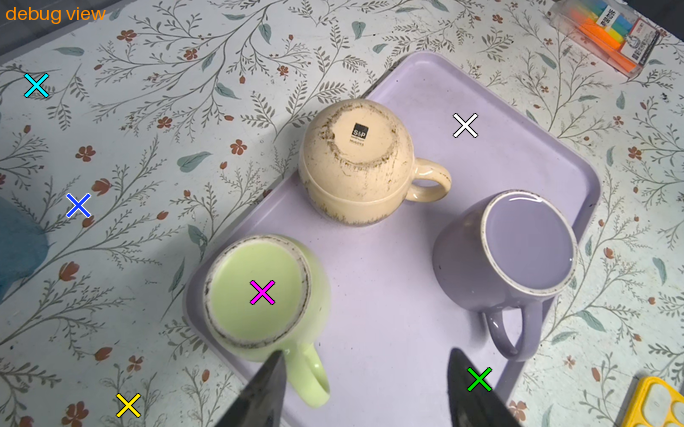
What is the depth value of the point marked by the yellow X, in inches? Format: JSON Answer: {"result_in": 9.3}
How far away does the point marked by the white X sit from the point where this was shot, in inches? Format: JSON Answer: {"result_in": 12.8}
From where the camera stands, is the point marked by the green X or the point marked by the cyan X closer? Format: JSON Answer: {"result": "point marked by the green X"}
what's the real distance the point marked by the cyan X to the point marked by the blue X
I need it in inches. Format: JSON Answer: {"result_in": 5.7}
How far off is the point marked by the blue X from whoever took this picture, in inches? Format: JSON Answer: {"result_in": 11.2}
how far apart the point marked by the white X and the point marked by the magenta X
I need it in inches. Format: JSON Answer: {"result_in": 11.3}
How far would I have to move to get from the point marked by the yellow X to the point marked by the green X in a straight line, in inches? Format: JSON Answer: {"result_in": 10.7}
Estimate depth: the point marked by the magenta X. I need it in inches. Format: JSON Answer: {"result_in": 6.5}
